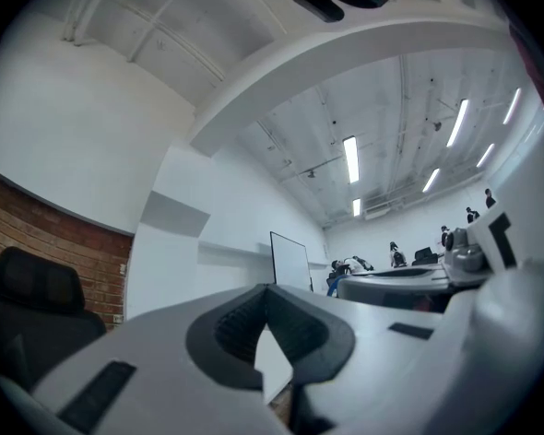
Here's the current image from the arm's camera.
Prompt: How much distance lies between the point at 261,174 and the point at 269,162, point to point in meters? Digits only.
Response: 0.32

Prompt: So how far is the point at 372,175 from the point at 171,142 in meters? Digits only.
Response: 4.40

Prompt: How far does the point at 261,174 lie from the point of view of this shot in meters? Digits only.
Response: 2.23

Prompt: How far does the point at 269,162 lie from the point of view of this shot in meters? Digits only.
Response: 2.35

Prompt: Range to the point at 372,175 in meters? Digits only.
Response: 3.36

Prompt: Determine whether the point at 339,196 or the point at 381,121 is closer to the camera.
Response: point at 381,121

